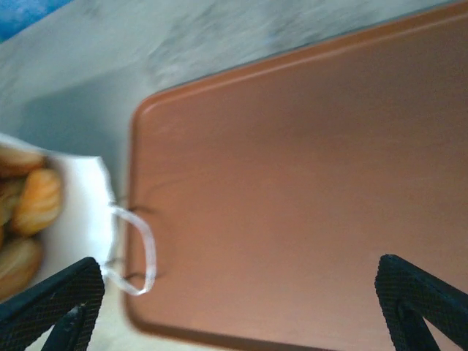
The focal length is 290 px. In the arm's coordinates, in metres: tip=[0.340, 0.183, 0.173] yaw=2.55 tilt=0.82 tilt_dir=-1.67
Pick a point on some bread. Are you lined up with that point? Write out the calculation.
Bread: at (38, 208)
Where the gripper would land if it went straight down: (328, 251)
Error right in the picture ≈ -0.344 m
Error up in the picture ≈ 0.047 m
Picture right, in the arm's axes = (cos(yaw), sin(yaw)) = (cos(2.55), sin(2.55)) = (-0.830, 0.558)
Picture up, in the arm's axes = (-sin(yaw), cos(yaw)) = (-0.558, -0.830)
Move = error right · picture right + error up · picture up = -0.344 · (-0.830, 0.558) + 0.047 · (-0.558, -0.830) = (0.259, -0.231) m
Goal = tip + move = (0.340, 0.183) + (0.259, -0.231) = (0.599, -0.048) m
Length of the move = √(0.259² + (-0.231)²) = 0.347 m
Lined up (within 0.02 m)? 0.347 ≥ 0.02, so no
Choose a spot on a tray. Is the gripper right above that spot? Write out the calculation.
Tray: at (301, 164)
Where the gripper would land if it went straight down: (328, 251)
Error right in the picture ≈ -0.018 m
Error up in the picture ≈ 0.075 m
Picture right, in the arm's axes = (cos(yaw), sin(yaw)) = (cos(2.55), sin(2.55)) = (-0.830, 0.558)
Picture up, in the arm's axes = (-sin(yaw), cos(yaw)) = (-0.558, -0.830)
Move = error right · picture right + error up · picture up = -0.018 · (-0.830, 0.558) + 0.075 · (-0.558, -0.830) = (-0.027, -0.072) m
Goal = tip + move = (0.340, 0.183) + (-0.027, -0.072) = (0.313, 0.111) m
Length of the move = √((-0.027)² + (-0.072)²) = 0.077 m
Lined up (within 0.02 m)? 0.077 ≥ 0.02, so no
